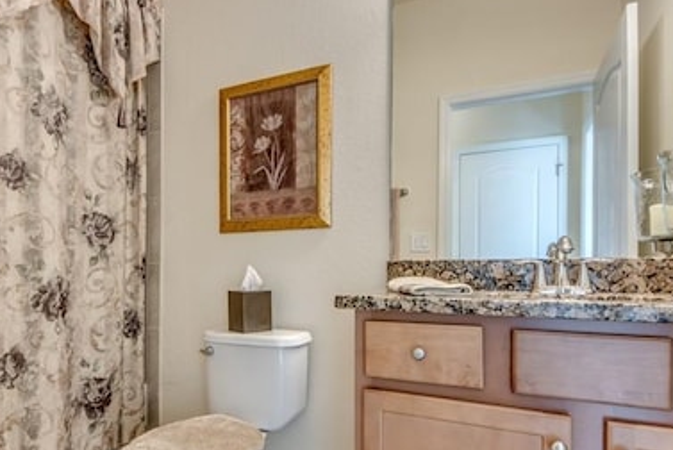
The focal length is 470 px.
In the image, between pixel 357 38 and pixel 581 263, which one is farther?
pixel 357 38

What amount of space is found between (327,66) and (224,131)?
0.47m

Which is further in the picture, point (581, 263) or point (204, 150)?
point (204, 150)

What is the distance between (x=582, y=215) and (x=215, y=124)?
1.34m

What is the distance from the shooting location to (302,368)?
1.63 metres

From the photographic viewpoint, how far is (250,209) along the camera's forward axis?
5.95 feet

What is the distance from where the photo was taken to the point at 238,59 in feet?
6.23

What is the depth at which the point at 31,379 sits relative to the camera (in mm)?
1418

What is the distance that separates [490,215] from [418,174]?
0.26 m

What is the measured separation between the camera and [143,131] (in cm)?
200

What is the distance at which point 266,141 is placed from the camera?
5.94ft

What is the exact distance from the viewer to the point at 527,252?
1457 millimetres

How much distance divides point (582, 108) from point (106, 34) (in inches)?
63.6

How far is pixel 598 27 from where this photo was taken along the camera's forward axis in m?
1.48

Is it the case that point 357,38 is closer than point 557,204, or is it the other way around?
point 557,204

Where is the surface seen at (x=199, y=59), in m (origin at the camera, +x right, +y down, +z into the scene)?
(-0.58, -0.67, 1.97)

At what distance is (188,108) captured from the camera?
1.97 m

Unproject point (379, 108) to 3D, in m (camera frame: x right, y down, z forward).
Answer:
(0.13, -0.39, 1.68)

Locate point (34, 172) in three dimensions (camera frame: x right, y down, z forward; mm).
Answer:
(-1008, -174, 1493)

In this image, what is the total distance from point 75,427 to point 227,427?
67cm

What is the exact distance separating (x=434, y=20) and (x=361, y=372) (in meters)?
1.18
